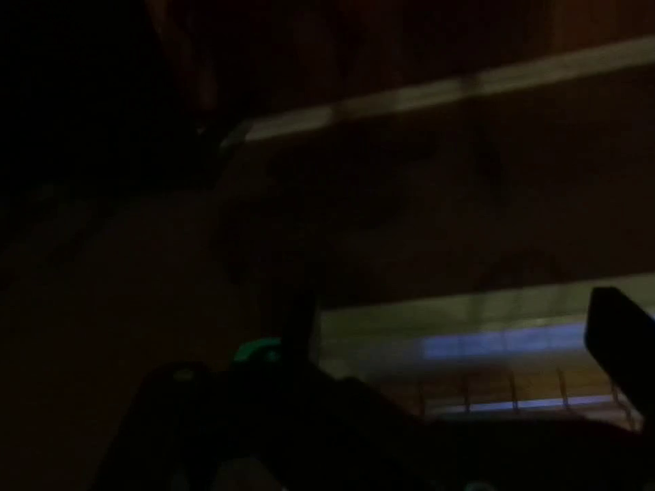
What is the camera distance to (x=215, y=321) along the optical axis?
2.533 feet

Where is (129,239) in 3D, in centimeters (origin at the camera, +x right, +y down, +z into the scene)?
(-42.6, -1.4, 111.4)

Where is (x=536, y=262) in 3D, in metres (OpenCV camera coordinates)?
(0.279, 0.022, 0.650)

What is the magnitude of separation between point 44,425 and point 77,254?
50.1 cm

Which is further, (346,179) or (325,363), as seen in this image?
(346,179)

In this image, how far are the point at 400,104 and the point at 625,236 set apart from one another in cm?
76.6

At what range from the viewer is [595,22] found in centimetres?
111.8

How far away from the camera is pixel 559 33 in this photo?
3.763 ft

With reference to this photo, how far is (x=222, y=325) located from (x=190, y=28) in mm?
921

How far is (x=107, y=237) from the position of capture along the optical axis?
3.787 feet

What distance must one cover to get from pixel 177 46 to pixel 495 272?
1110 millimetres

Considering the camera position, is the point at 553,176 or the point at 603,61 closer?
the point at 553,176

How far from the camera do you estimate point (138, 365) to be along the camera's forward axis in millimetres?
746

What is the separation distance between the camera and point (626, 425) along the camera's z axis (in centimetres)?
51.7

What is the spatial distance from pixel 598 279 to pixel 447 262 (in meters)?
0.20

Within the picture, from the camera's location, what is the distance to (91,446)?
646 millimetres

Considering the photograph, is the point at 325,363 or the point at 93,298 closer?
the point at 325,363

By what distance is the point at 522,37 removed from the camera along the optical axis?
1.17 meters

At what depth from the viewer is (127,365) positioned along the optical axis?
754 millimetres

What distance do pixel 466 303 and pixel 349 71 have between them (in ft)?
2.93

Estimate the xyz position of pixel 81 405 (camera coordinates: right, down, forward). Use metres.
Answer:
(-0.337, 0.221, 0.714)
